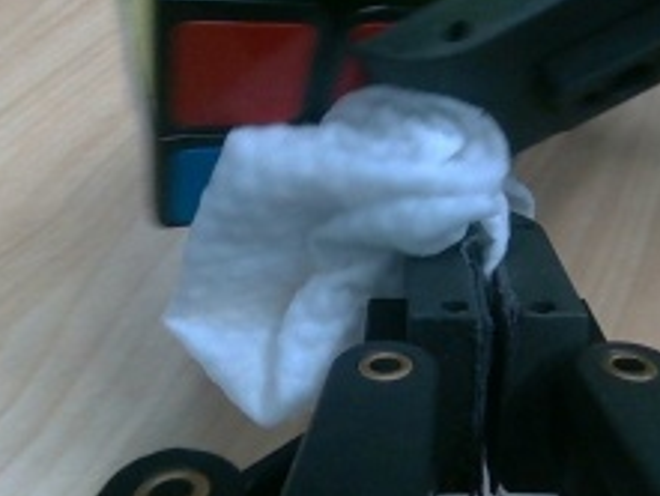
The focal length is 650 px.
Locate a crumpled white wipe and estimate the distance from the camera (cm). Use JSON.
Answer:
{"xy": [353, 228], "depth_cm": 8.0}

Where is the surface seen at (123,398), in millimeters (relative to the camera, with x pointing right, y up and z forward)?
(-44, -33, 148)

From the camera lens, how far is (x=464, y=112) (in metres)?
0.076

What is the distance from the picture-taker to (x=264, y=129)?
0.082 meters

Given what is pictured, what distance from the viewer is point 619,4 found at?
0.066 meters

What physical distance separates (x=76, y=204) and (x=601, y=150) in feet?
0.506

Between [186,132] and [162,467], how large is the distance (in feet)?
0.123

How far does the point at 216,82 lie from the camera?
0.240ft

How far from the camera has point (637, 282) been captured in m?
0.172

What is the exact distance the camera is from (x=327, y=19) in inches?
2.72

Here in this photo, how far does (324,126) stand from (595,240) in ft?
0.417

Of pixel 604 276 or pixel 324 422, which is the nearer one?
pixel 324 422

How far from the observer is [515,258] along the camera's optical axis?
8.6 cm

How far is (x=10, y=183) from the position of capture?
0.178 meters

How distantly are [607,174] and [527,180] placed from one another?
0.089 ft

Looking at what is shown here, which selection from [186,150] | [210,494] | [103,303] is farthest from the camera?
[103,303]

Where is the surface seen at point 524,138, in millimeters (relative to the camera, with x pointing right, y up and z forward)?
(25, 14, 82)

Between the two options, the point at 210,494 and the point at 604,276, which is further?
the point at 604,276
